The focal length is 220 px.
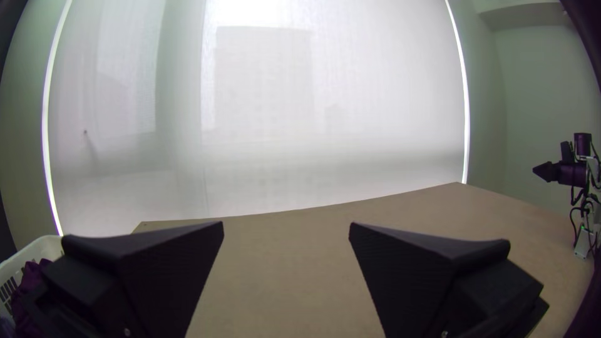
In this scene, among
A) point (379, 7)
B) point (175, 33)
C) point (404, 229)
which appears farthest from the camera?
point (379, 7)

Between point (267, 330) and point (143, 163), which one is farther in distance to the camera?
point (143, 163)

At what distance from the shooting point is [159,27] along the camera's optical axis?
44.0cm

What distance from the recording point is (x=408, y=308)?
55 mm

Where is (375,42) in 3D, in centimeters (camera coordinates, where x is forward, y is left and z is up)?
(62.6, -32.3, 46.8)

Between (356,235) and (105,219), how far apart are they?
0.72 metres

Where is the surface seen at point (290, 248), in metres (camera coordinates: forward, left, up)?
(0.386, -0.009, -0.141)

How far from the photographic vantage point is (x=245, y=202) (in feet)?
1.99

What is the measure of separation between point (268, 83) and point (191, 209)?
41.4cm

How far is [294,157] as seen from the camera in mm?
622

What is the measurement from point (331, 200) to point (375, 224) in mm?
233

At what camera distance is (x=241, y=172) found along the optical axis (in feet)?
1.93

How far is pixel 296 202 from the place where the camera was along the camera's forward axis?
64.8 cm

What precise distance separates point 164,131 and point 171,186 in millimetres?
152

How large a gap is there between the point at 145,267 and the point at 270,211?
0.58 meters

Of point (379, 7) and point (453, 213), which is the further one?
point (379, 7)

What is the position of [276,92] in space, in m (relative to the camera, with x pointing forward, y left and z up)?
(0.574, 0.025, 0.225)

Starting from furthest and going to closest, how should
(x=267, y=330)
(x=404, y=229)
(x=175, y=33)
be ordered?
1. (x=175, y=33)
2. (x=404, y=229)
3. (x=267, y=330)

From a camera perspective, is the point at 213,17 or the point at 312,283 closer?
the point at 312,283

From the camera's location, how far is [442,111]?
774 mm

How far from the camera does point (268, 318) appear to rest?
0.708 feet

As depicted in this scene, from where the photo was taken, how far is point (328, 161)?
653 mm

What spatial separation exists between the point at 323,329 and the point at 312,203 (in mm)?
478
